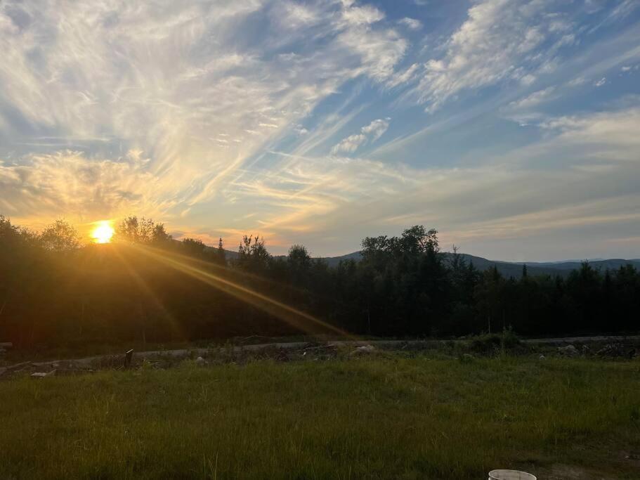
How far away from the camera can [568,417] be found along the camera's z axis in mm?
7621

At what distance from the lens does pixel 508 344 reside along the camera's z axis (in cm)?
2216

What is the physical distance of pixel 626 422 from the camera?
7805mm

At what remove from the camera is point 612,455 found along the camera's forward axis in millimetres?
6258

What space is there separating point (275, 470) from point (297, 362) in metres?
11.1

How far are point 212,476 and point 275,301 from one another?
39.7 metres

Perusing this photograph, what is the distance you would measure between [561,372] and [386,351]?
854 cm

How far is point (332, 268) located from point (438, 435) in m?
45.1

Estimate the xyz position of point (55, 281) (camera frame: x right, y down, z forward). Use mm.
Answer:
(-18261, 2865, 31203)

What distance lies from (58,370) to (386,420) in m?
13.0

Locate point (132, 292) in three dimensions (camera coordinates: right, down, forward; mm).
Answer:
(-14961, 4146, 36000)

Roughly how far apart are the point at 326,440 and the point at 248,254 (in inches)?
1628

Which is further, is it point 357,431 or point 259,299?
point 259,299

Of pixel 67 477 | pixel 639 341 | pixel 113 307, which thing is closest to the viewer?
pixel 67 477

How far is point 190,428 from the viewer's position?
685 cm

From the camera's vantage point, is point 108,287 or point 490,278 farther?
point 490,278

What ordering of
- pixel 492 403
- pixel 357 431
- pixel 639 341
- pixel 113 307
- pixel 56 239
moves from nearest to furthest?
pixel 357 431 → pixel 492 403 → pixel 639 341 → pixel 113 307 → pixel 56 239

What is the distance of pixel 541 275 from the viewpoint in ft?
182

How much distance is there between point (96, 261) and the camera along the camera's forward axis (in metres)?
37.5

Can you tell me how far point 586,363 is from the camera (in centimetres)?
1547

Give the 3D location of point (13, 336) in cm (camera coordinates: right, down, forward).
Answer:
(-2015, 638, 2969)

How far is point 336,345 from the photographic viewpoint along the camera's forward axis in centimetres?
2355
